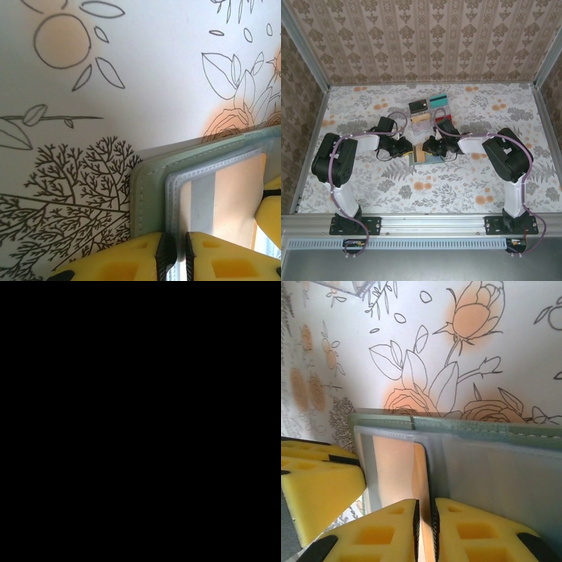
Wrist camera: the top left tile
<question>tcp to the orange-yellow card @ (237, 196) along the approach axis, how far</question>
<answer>0.020 metres</answer>
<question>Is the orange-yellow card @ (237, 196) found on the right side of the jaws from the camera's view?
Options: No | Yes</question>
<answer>Yes</answer>
